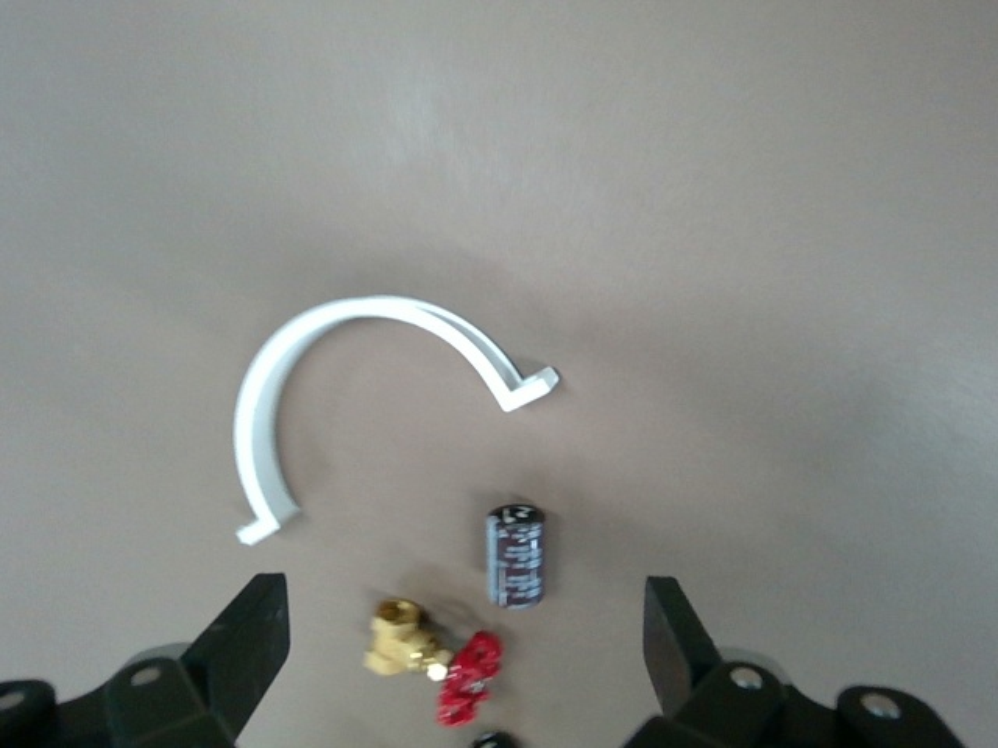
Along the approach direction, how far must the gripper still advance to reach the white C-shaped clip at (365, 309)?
Close to 14.5 centimetres.
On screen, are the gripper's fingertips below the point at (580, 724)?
No.
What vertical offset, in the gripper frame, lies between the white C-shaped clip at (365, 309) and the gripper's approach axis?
Estimate: 8.5 centimetres up.
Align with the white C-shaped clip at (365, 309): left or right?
Left, judging by the image.
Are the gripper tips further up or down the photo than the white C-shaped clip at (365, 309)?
In the photo, the gripper tips appear further down.
